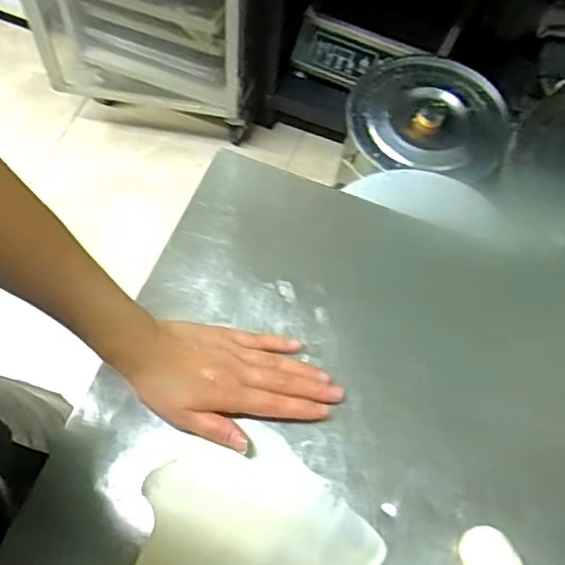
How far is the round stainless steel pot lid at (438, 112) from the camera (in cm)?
117.8
